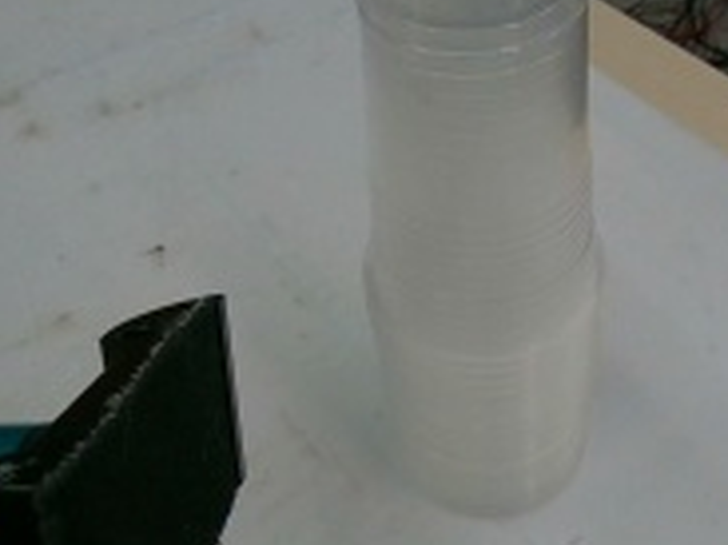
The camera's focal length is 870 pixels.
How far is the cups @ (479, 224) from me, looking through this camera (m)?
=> About 0.201 m.
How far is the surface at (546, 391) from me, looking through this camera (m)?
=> About 0.243 m.
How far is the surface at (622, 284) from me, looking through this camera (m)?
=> About 0.348 m.
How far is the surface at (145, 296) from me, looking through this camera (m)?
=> About 0.381 m.
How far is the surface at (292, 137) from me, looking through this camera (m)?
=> About 0.444 m.
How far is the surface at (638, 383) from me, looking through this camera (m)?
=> About 0.317 m.
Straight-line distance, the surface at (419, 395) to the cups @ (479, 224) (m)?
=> About 0.071 m.
